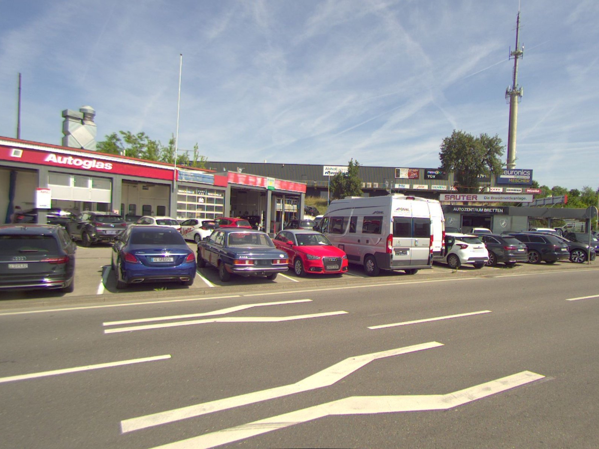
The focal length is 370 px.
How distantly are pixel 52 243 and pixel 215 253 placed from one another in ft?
13.4

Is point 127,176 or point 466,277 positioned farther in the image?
point 127,176

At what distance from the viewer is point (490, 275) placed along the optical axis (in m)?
12.1

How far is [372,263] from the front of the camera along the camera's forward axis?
12312 mm

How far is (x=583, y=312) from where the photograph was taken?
6770 millimetres

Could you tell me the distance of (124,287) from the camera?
29.0ft

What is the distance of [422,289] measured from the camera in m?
9.12

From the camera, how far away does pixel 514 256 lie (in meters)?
16.1

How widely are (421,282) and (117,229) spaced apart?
14761 mm

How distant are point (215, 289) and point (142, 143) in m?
40.4

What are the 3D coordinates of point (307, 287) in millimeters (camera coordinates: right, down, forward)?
(205, 1524, 9209)

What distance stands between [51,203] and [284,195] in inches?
809

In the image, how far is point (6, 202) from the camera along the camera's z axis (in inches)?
941

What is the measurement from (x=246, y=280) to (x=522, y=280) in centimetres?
839

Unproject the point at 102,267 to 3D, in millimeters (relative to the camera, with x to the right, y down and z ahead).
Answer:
(-5821, 1236, 11207)

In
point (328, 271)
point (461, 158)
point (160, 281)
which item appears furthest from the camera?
point (461, 158)

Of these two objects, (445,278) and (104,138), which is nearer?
(445,278)

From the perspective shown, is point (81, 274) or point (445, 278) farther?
point (445, 278)

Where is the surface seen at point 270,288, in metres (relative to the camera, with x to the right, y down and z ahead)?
(-0.71, 1.52, 9.16)

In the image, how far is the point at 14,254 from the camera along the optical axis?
24.3ft

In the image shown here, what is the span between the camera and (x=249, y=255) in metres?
9.84

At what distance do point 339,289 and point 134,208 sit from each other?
25.3m

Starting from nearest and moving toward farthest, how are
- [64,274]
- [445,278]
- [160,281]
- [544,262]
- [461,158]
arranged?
[64,274] → [160,281] → [445,278] → [544,262] → [461,158]
